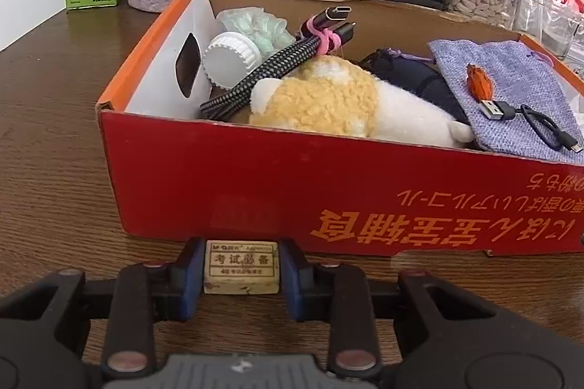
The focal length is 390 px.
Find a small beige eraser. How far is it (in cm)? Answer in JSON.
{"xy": [241, 267], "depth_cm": 14.9}
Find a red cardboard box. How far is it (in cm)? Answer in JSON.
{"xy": [299, 199], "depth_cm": 15.1}
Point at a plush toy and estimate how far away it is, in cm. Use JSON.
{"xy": [330, 104], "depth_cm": 17.5}
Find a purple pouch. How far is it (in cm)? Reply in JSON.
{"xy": [507, 94], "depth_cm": 21.5}
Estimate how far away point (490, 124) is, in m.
0.183
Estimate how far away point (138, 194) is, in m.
0.156
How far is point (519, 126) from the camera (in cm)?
19.1
